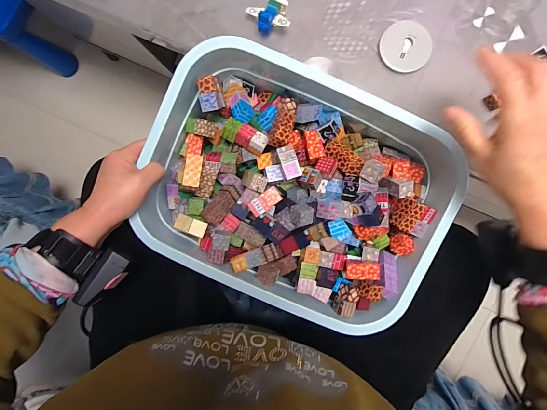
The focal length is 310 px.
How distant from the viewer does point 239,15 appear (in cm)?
43.0

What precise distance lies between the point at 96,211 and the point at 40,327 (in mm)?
135

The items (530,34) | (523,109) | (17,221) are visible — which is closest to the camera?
(523,109)

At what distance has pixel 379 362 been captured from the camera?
0.452 metres

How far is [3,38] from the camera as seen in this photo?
67.9cm

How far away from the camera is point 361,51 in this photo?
429 mm

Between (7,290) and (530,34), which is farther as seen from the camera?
(530,34)

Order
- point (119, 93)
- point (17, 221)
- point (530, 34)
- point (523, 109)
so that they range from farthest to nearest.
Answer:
point (119, 93) → point (17, 221) → point (530, 34) → point (523, 109)

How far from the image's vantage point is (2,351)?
290mm

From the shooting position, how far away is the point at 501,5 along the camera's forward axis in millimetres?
418

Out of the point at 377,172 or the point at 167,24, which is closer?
the point at 377,172

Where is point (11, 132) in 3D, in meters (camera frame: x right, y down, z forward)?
(-0.686, -0.189, 0.803)

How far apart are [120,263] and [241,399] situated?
0.652 ft

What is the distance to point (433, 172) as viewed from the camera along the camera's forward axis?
0.450 metres

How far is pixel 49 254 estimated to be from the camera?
0.322 metres

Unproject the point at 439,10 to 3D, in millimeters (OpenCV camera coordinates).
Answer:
(216, -254, 422)

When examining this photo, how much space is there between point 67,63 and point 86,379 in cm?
90.8

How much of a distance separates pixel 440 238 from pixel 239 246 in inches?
10.11

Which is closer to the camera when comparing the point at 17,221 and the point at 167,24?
the point at 167,24

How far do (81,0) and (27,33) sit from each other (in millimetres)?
439

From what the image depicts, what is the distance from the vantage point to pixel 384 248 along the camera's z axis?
443 millimetres

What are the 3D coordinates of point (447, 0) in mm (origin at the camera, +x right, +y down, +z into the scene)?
(226, -267, 421)

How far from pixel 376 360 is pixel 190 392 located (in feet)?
0.947
